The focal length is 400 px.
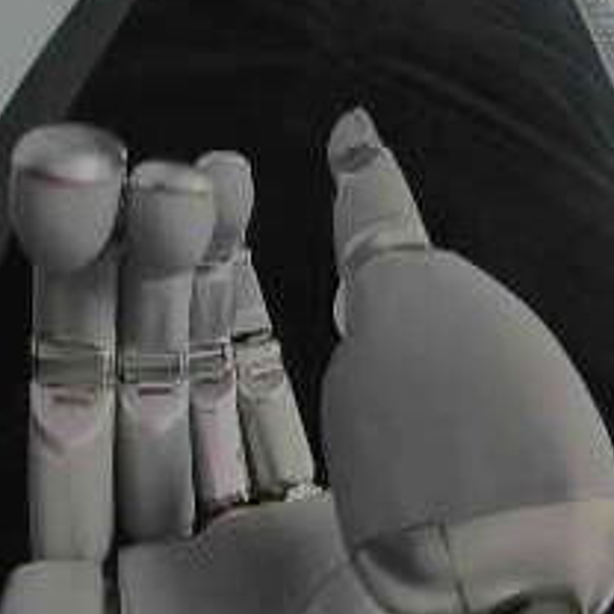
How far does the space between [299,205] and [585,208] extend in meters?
0.892

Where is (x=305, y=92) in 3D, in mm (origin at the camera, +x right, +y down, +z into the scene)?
(-5, -392, 858)

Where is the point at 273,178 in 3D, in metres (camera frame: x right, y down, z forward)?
(-0.069, -0.207, 0.785)

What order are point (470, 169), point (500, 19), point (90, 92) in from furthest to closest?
1. point (500, 19)
2. point (470, 169)
3. point (90, 92)

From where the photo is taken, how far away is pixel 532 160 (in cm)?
99.7

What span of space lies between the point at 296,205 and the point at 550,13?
148.3 centimetres

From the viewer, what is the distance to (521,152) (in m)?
0.992

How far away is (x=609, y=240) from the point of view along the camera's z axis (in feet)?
3.275

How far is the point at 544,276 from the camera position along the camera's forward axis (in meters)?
0.879

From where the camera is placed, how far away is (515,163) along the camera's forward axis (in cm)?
97.1

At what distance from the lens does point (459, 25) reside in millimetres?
1089

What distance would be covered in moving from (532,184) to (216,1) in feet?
3.054

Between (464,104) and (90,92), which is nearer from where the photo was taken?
(90,92)

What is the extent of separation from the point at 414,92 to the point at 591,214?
0.636m

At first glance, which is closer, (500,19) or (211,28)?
(211,28)

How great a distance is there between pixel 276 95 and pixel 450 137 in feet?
1.461

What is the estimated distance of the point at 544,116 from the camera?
42.55 inches

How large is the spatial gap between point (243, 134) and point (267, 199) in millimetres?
136

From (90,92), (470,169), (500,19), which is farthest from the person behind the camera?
(500,19)

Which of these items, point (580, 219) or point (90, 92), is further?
point (580, 219)

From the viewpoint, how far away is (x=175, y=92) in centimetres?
78.8

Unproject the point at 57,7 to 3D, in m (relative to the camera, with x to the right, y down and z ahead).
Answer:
(-0.172, -0.159, 0.208)

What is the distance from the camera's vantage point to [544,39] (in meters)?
1.242
